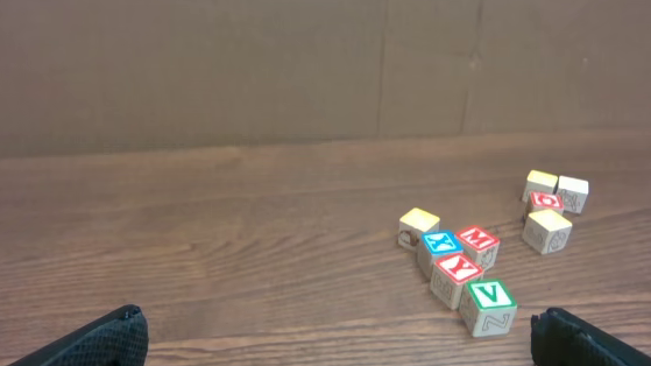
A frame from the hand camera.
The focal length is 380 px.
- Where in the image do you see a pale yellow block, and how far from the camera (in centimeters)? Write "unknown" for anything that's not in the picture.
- x=418, y=224, 36.2 centimeters
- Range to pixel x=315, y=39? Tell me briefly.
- About 55.3 centimeters from the camera.
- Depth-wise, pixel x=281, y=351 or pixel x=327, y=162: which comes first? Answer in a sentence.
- Pretty sure it's pixel x=281, y=351.
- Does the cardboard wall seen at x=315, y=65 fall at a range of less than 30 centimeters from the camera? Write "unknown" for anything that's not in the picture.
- no
